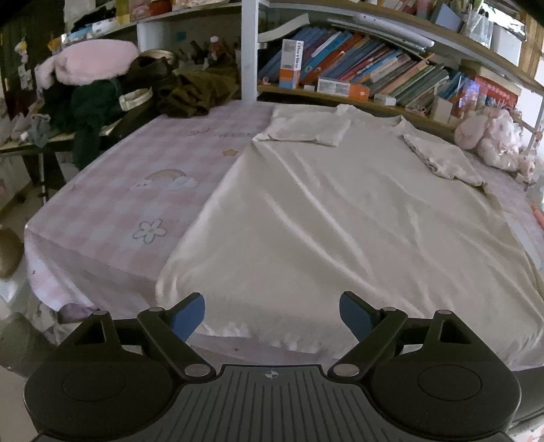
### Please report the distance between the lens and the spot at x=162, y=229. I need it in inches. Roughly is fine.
approx. 10 inches

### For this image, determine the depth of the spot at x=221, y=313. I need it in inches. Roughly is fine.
approx. 8 inches

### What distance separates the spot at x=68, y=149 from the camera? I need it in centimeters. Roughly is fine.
approx. 48 centimeters

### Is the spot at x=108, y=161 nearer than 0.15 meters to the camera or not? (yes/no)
no

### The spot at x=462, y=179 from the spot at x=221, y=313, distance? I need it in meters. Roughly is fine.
approx. 0.46 meters

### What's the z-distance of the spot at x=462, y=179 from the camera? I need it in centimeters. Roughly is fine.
approx. 37 centimeters

